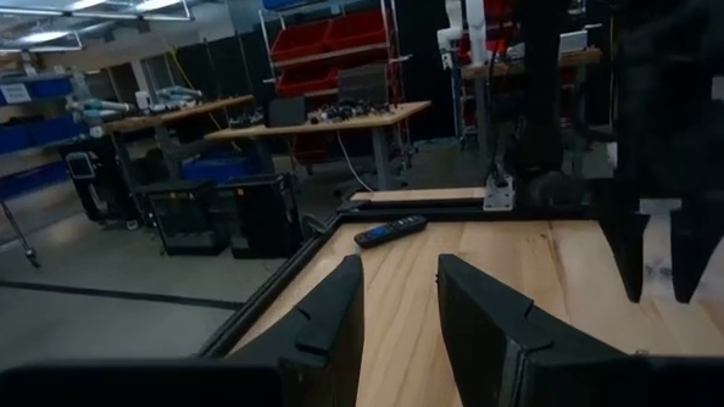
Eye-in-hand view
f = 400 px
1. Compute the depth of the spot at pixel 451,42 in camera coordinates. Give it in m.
2.6
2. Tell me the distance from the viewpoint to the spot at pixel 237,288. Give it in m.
2.3
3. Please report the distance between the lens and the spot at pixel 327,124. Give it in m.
2.7
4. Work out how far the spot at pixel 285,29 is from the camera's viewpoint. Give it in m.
3.6
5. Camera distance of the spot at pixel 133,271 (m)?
2.8
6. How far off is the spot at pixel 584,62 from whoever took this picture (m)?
2.2
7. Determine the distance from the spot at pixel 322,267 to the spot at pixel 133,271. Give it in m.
2.7
